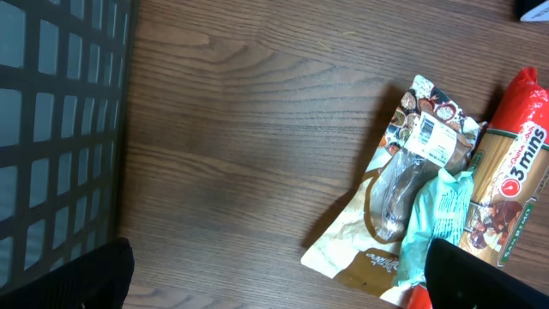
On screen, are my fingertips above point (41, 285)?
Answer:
Yep.
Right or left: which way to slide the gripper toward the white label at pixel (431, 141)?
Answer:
Right, as far as I can tell.
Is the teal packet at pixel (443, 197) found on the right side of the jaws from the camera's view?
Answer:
yep
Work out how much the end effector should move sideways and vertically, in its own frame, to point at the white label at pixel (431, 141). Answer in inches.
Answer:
You'd move 6.0in to the right and 1.3in down.
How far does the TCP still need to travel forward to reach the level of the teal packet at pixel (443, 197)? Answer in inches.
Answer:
Approx. 5.8in.
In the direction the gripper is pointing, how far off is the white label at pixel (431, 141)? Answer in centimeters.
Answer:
17.7cm along the approach axis.
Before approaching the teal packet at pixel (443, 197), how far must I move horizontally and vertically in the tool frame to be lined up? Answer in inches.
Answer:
Move the gripper 6.2in to the right and 3.1in down.
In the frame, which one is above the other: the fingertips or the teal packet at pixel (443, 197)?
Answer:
The teal packet at pixel (443, 197) appears above the fingertips in the frame.
